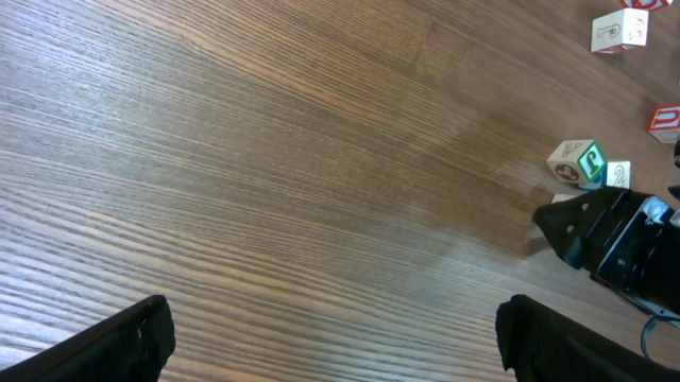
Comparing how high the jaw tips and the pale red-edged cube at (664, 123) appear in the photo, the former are lower.
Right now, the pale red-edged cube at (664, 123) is 44 cm from the gripper tips.
